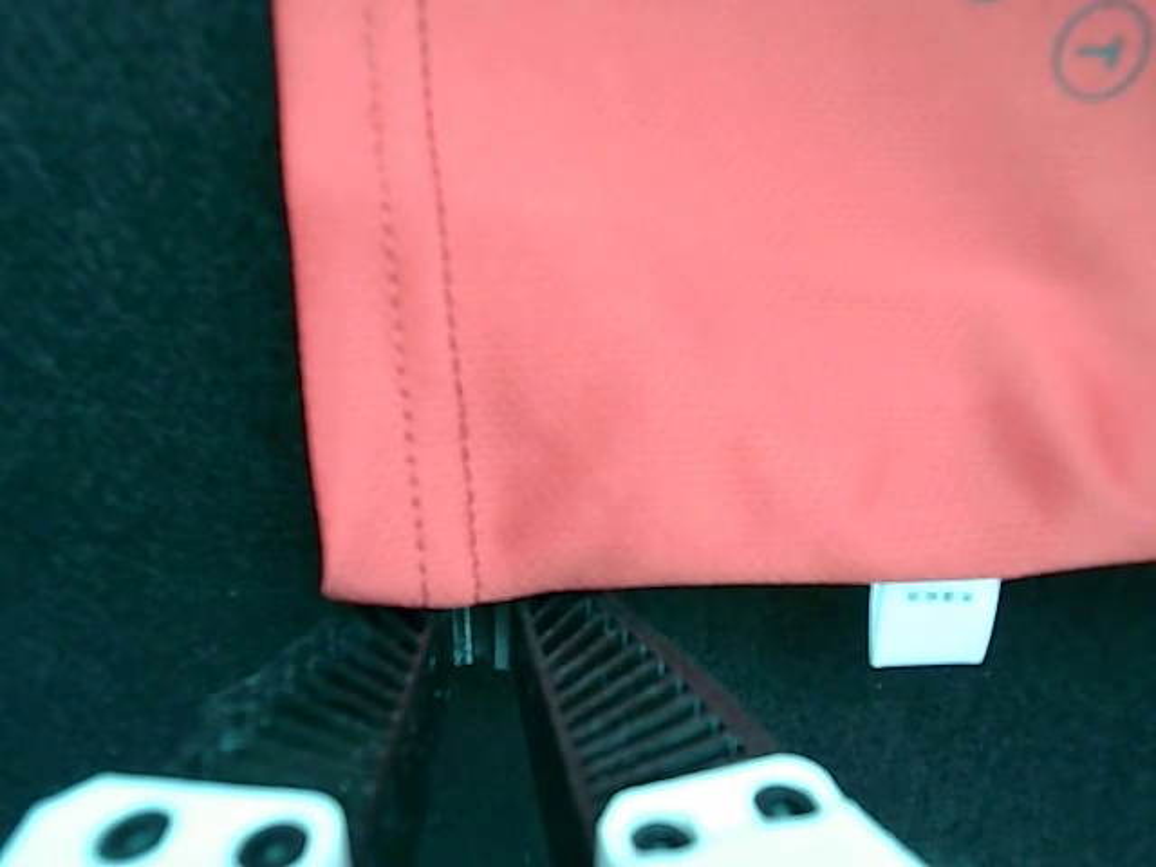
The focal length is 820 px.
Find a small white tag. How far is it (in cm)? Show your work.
Position in the image: (934, 620)
Edges: (870, 625), (994, 620)
Span in the image = sqrt((994 - 870)^2 + (625 - 620)^2) = 124 px
Real span: about 1.7 cm
Depth = focal length * real span / span in the image = 820 * 1.7 / 124 = 11.2 cm
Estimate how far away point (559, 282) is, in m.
0.102
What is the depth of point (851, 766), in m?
0.127
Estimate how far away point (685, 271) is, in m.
0.106
